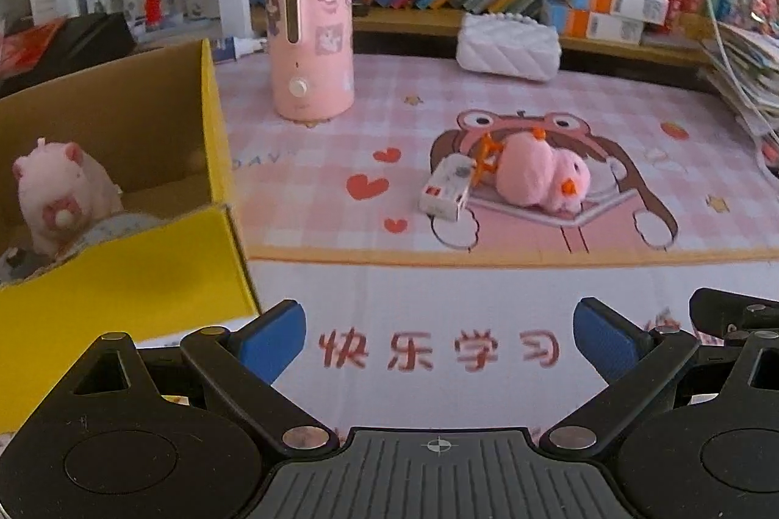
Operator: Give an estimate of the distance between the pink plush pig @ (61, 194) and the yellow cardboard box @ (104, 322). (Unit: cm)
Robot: I get 12.2 centimetres.
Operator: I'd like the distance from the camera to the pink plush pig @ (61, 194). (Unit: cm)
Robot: The depth is 20.7 centimetres.
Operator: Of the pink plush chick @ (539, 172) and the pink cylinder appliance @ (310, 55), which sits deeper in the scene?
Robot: The farther one is the pink cylinder appliance.
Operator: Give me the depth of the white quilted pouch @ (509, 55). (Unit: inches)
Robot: Looks like 20.2 inches.
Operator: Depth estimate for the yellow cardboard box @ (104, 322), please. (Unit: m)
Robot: The depth is 0.147 metres.
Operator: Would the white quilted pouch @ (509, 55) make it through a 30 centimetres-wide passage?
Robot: Yes
